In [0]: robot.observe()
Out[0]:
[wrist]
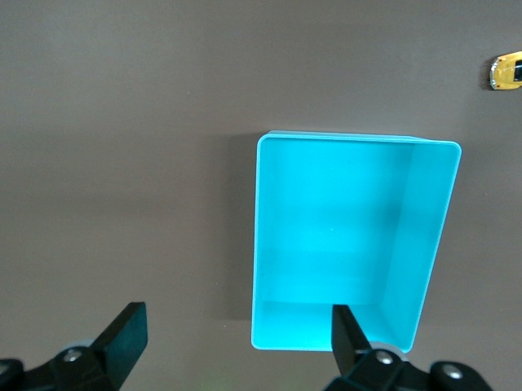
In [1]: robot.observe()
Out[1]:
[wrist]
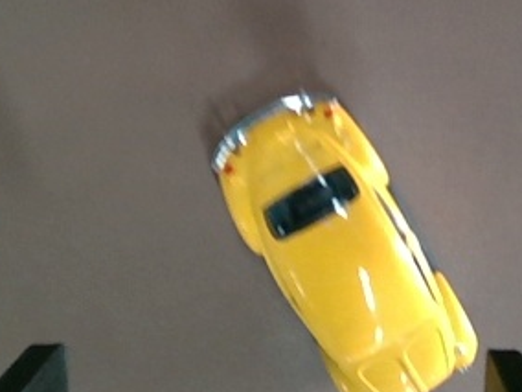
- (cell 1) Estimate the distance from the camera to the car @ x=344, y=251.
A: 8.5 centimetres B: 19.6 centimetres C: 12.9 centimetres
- B
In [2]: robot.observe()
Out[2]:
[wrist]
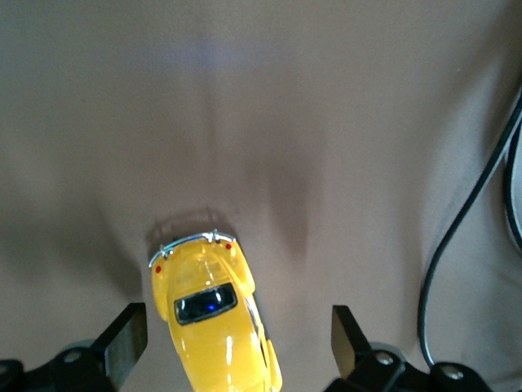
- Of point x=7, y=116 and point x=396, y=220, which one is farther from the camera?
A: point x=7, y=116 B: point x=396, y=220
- B
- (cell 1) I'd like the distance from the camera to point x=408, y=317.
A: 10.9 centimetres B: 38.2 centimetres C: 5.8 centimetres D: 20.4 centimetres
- D
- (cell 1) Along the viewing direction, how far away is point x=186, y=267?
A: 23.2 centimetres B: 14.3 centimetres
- A
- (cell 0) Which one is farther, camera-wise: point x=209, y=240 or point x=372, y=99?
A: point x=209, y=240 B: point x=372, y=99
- A
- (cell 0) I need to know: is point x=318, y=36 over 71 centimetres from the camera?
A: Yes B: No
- B
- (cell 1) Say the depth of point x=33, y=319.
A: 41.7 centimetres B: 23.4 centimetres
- B
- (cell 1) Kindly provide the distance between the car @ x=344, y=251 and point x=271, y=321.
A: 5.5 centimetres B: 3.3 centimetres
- A
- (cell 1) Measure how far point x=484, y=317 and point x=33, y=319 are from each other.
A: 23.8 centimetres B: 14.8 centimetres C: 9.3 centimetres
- B
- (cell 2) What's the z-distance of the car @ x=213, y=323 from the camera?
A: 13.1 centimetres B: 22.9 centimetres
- A
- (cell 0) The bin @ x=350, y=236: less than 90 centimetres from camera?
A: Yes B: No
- A
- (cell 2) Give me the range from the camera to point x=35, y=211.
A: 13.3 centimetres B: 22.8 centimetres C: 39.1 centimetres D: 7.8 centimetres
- A
